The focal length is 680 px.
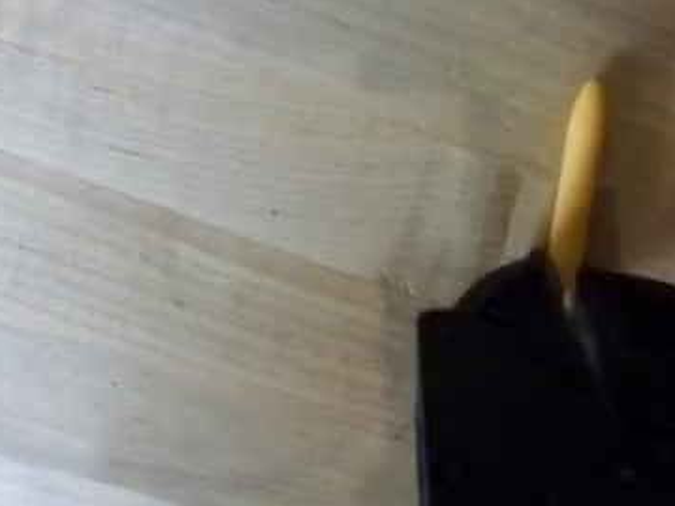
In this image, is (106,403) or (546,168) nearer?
(546,168)

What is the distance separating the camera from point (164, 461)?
0.222m

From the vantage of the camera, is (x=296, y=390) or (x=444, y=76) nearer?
(x=444, y=76)

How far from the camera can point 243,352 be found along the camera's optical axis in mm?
212

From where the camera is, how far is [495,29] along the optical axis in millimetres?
187

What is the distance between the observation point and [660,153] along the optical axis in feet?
0.632

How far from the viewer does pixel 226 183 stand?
20.0 cm

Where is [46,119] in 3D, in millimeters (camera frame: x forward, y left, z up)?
(197, 79, 37)

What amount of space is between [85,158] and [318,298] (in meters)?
0.076

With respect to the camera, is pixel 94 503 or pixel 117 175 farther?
pixel 94 503

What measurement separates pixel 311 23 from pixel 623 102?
0.299 ft

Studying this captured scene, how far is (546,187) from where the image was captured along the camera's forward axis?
19.6cm

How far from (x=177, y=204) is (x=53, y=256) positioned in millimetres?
39

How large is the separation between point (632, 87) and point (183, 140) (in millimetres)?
128

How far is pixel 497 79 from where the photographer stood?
0.622 ft

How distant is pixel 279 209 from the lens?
201 mm

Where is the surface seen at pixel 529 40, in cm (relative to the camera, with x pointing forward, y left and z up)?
(18.7, -5.4, 5.9)

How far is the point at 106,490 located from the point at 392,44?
163 millimetres

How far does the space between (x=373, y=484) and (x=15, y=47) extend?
16.5 cm

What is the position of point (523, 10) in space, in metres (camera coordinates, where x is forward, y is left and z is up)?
(0.185, -0.052, 0.067)

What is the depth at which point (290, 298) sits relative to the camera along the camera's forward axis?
20.7cm
